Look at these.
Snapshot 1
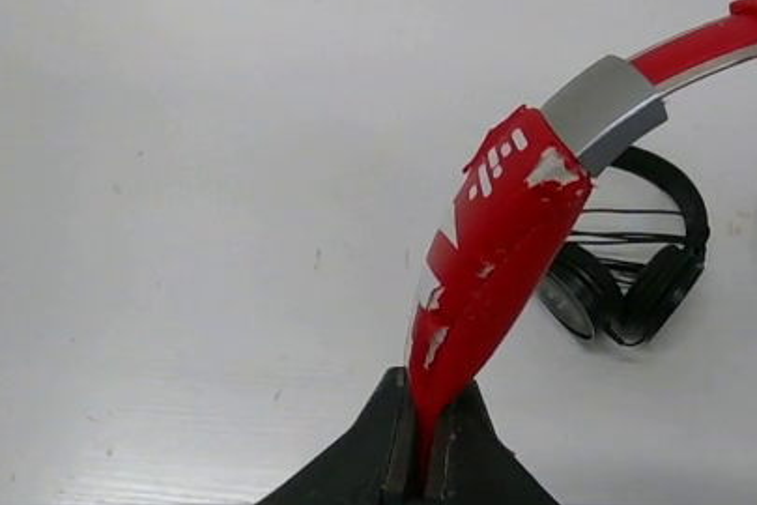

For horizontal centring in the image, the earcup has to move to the left.
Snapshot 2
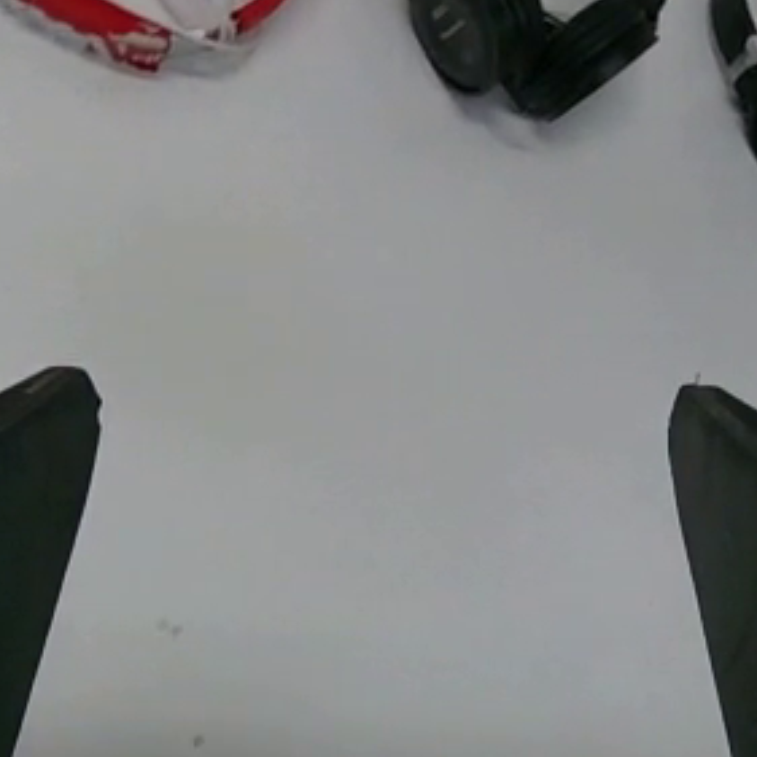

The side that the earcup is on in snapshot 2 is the right.
